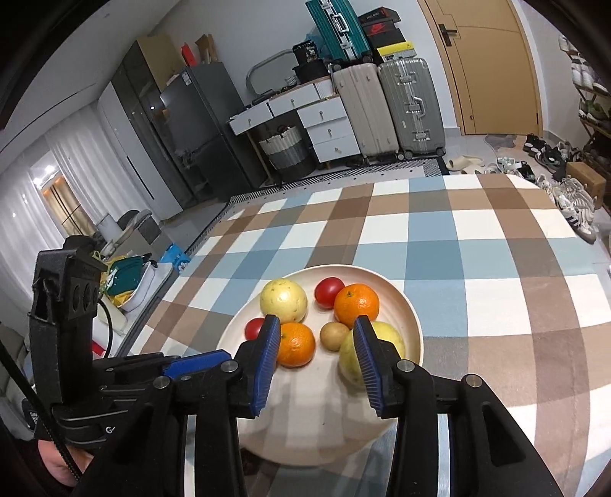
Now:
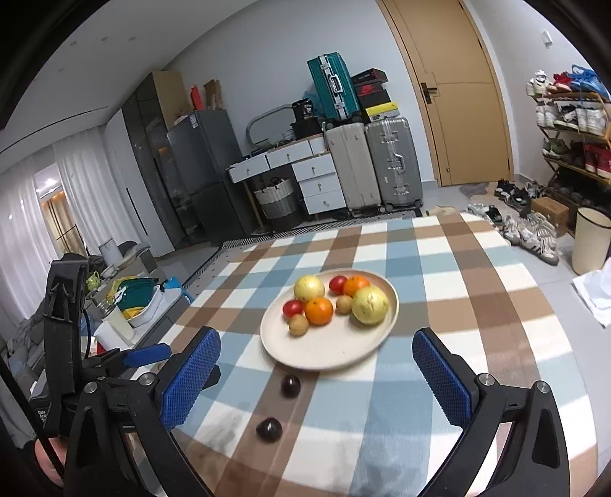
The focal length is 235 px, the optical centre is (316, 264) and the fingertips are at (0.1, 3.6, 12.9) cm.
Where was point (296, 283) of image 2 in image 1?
[262, 293]
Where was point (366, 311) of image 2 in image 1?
[356, 372]
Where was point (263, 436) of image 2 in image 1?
out of view
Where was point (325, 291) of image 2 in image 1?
[307, 304]
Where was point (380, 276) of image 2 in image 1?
[393, 285]
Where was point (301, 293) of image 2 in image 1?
[269, 309]
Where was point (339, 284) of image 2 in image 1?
[330, 294]
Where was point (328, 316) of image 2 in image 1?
[307, 356]
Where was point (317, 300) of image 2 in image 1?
[288, 328]
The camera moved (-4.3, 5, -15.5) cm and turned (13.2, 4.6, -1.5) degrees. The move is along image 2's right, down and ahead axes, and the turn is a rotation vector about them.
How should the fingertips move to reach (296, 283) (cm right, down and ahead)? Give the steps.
In image 1: (262, 293)
Lens distortion: small
Corrected for the turn = (262, 293) rotated by (-13.2, -4.6, 1.5) degrees = (236, 350)
Disparity in y = 350 − 283 = 67 px
Pixels from centre = 350 − 264 = 86 px
Depth = (focal length × move down − pixels from centre × move ahead) ÷ disparity = (235 × 5 − 86 × (-15.5)) ÷ 67 = (1175 − (-1333)) ÷ 67 = 2508 ÷ 67 = 37.4 cm
Right of the camera = (x − centre x) × depth ÷ focal length = (296 − 316) × 37.4 ÷ 235 = -3.2 cm
Down from the camera = (y − centre y) × depth ÷ focal length = (283 − 264) × 37.4 ÷ 235 = 3.0 cm
From the fingertips = (right, down, depth) − fingertips = (-3.2, 3.0, 37.4) − (0.1, 3.6, 12.9) = (-3.3, -0.6, 24.5) cm
Would closing now pinch that exact spot? no
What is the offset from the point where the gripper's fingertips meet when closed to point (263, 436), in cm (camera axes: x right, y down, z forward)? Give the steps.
In image 1: out of view, so can't triangulate
Estimated depth ≈ 19.2 cm
Right of the camera ≈ -5.6 cm
Down from the camera ≈ 17.8 cm
From the fingertips = (right, down, depth) − fingertips = (-5.6, 17.8, 19.2) − (0.1, 3.6, 12.9) = (-5.7, 14.2, 6.3) cm
Would closing now pinch that exact spot? no
